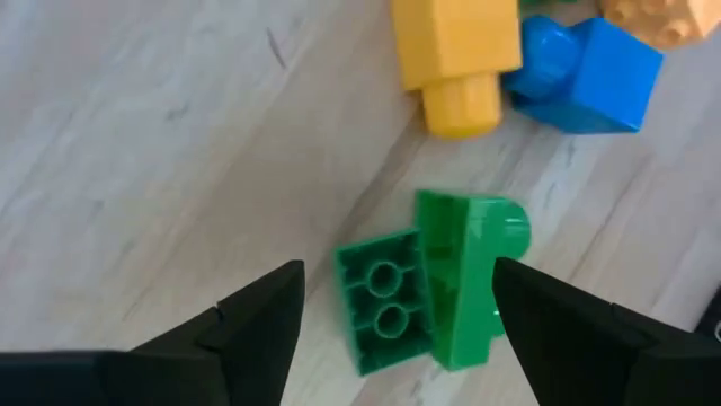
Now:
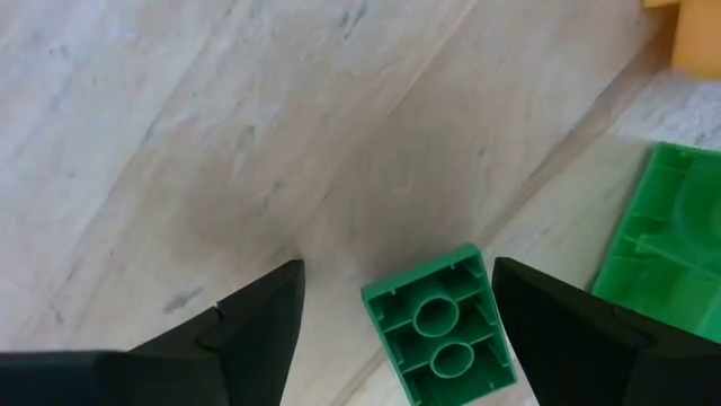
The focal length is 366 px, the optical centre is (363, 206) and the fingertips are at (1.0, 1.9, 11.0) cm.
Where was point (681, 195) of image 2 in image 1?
[453, 227]
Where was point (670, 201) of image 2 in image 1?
[448, 231]
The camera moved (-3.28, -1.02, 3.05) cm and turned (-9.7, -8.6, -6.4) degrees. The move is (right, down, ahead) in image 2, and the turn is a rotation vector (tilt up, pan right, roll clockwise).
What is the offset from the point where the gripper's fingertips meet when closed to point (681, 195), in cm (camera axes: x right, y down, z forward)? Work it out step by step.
In image 1: (453, 227)
Lens distortion: small
Corrected for the turn = (453, 227) rotated by (9.7, 8.6, 6.4) degrees = (515, 178)
Parallax in x = 515 − 681 = -166 px
Pixels from centre = 515 − 363 = 152 px
Depth = (focal length × move right − pixels from centre × move ahead) ÷ parallax = (366 × (-3.28) − 152 × 3.05) ÷ (-166) = (-1200.48 − 463.6) ÷ (-166) = -1664.08 ÷ (-166) = 10.0 cm
Right of the camera = (x − centre x) × depth ÷ focal length = (681 − 363) × 10.0 ÷ 366 = 8.7 cm
Down from the camera = (y − centre y) × depth ÷ focal length = (195 − 206) × 10.0 ÷ 366 = -0.3 cm
Offset = (right, down, depth) − fingertips = (8.7, -0.3, 10.0) − (1.0, 1.9, 11.0) = (7.7, -2.2, -1.0) cm
Would closing now pinch that exact spot? no
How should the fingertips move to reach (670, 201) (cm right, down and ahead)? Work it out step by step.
In image 1: (448, 231)
Lens distortion: small
Corrected for the turn = (448, 231) rotated by (9.7, 8.6, 6.4) degrees = (509, 182)
Parallax in x = 509 − 670 = -161 px
Pixels from centre = 509 − 363 = 146 px
Depth = (focal length × move right − pixels from centre × move ahead) ÷ parallax = (366 × (-3.28) − 146 × 3.05) ÷ (-161) = (-1200.48 − 445.3) ÷ (-161) = -1645.78 ÷ (-161) = 10.2 cm
Right of the camera = (x − centre x) × depth ÷ focal length = (670 − 363) × 10.2 ÷ 366 = 8.6 cm
Down from the camera = (y − centre y) × depth ÷ focal length = (201 − 206) × 10.2 ÷ 366 = -0.1 cm
Offset = (right, down, depth) − fingertips = (8.6, -0.1, 10.2) − (1.0, 1.9, 11.0) = (7.6, -2.0, -0.8) cm
Would closing now pinch that exact spot? no
